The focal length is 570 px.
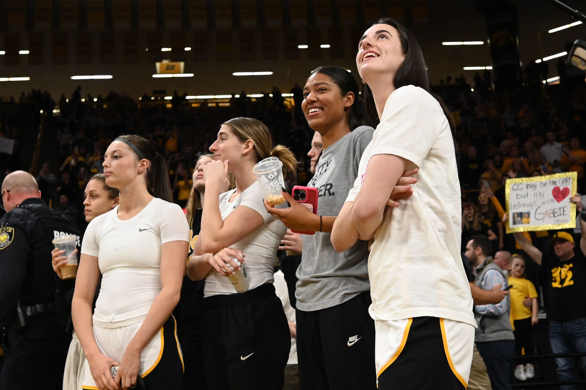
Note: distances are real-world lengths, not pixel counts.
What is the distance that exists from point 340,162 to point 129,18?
1222 centimetres

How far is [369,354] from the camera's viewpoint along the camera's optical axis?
213 centimetres

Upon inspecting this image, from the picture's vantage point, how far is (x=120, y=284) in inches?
100

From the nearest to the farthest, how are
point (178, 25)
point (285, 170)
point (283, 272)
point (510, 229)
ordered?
point (285, 170)
point (283, 272)
point (510, 229)
point (178, 25)

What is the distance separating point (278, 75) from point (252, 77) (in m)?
0.82

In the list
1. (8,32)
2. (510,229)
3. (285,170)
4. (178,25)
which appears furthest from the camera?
(8,32)

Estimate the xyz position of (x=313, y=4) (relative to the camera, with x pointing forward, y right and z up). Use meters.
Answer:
(14.45, 0.52, 4.82)

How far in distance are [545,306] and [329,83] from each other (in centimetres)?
475

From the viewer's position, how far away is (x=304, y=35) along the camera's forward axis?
16797 millimetres

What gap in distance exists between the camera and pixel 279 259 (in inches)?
141

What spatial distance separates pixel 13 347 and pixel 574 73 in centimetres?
1576

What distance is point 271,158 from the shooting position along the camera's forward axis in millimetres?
2238

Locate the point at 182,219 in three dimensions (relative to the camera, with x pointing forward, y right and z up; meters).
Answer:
(2.69, -0.52, -0.12)

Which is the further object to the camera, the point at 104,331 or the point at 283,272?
the point at 283,272

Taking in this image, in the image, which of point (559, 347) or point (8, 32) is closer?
point (559, 347)

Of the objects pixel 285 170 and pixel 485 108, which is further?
pixel 485 108

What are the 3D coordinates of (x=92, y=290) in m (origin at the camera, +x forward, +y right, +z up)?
(2.74, -0.96, -0.46)

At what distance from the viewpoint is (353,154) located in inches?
93.6

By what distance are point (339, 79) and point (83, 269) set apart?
151cm

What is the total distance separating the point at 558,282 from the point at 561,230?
1498 millimetres

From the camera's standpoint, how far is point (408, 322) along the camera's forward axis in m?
1.61

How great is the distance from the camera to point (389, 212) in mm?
1746

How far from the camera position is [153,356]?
2.48 meters
